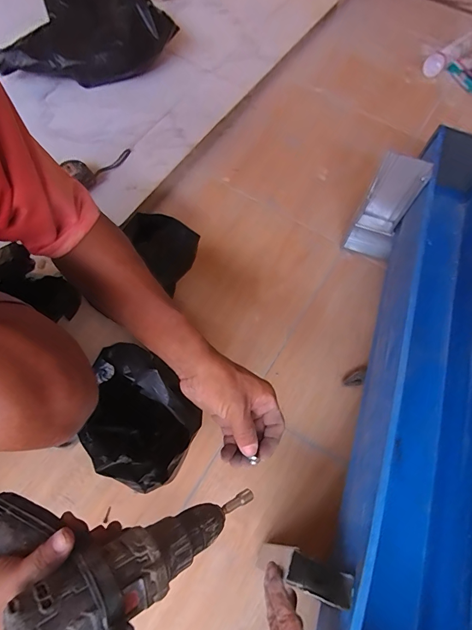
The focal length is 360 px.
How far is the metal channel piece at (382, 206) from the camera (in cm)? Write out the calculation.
Edge pixels: (412, 157), (365, 256)
Actual size: about 20.4 cm
Apparent size = sqrt((412 - 365)^2 + (256 - 157)^2) = 110 px
Distance = focal length * actual size / apparent size = 360 * 20.4 / 110 = 66.8 cm
